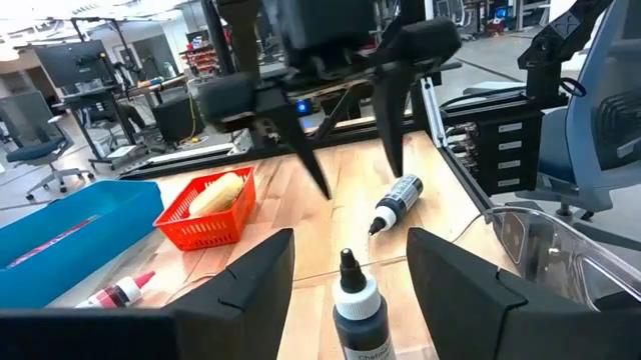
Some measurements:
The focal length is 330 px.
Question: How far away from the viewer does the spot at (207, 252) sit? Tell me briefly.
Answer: Depth: 446 millimeters.

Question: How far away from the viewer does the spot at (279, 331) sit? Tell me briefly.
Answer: Depth: 86 millimeters.

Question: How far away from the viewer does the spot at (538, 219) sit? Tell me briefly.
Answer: Depth: 263 millimeters.

